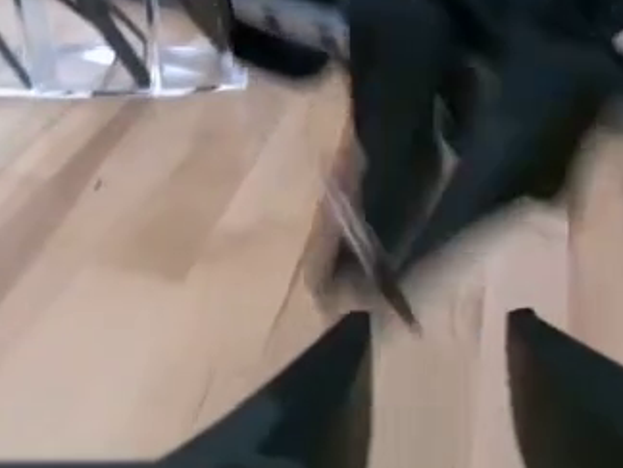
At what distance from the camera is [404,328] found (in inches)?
11.20

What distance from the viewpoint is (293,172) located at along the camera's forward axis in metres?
0.364

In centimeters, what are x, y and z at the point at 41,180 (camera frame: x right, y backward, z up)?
(-13.9, -34.1, 2.8)

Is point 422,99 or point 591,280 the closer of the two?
point 422,99

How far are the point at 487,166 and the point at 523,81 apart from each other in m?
0.022

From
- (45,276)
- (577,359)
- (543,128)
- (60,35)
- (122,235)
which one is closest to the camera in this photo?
(577,359)

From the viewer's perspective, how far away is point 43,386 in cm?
25.1

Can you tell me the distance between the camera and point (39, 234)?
1.025 feet

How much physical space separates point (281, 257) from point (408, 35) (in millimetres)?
177

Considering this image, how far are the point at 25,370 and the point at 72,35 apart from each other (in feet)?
0.794

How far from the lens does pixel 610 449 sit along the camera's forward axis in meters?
0.064

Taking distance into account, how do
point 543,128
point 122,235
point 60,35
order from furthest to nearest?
point 60,35
point 122,235
point 543,128

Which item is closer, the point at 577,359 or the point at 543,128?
the point at 577,359

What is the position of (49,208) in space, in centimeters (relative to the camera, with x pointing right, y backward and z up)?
(-12.9, -32.5, 1.2)

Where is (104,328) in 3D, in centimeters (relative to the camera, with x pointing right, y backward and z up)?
(-8.6, -27.4, -4.0)

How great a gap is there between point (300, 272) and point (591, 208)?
0.614ft

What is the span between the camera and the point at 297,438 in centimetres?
6.5

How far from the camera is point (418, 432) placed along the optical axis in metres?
0.245

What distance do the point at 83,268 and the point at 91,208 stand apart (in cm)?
4.2

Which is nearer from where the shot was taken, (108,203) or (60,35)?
(108,203)

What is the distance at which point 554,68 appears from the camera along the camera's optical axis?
13.9 centimetres

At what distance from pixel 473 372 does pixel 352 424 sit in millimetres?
202

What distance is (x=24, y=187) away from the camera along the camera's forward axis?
33.6cm
